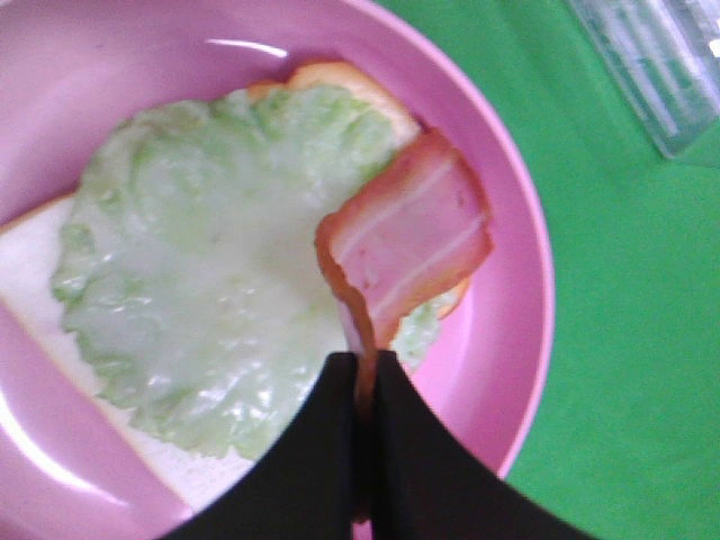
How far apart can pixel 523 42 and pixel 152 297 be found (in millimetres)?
161

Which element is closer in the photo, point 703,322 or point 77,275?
point 77,275

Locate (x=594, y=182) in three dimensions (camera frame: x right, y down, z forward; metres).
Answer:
(0.097, -0.026, 0.228)

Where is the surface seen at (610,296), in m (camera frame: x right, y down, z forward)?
(0.107, 0.022, 0.238)

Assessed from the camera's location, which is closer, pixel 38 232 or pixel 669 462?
pixel 38 232

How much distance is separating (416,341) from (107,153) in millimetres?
109

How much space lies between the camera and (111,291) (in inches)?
6.17

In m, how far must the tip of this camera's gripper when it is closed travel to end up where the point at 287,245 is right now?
0.059

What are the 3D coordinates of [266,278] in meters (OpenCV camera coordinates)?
(-0.027, 0.010, 0.165)

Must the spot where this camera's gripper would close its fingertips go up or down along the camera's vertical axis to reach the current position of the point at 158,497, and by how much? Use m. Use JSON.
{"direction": "down", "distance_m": 0.053}

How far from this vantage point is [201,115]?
0.520 ft

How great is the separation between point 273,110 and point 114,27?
5.2 cm

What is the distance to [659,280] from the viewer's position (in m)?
0.244

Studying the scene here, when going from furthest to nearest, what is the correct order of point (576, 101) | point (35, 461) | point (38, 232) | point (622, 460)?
point (622, 460)
point (576, 101)
point (35, 461)
point (38, 232)

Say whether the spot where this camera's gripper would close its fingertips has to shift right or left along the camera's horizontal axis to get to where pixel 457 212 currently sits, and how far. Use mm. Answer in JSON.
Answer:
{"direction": "right", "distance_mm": 33}

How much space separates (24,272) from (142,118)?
0.173ft

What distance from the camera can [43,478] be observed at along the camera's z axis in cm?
17.5

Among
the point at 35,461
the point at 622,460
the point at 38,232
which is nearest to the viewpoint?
the point at 38,232

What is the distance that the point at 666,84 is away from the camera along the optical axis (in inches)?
9.04

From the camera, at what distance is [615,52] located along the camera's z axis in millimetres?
221

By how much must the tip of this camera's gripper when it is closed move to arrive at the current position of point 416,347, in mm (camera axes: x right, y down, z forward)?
(20, 2, 63)

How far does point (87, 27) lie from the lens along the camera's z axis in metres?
0.159

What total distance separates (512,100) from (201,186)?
12.3 cm

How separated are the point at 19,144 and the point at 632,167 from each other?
0.224 meters

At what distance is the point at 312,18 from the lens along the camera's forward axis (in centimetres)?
16.8

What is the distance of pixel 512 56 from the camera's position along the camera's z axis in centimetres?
21.1

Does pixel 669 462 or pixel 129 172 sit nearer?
pixel 129 172
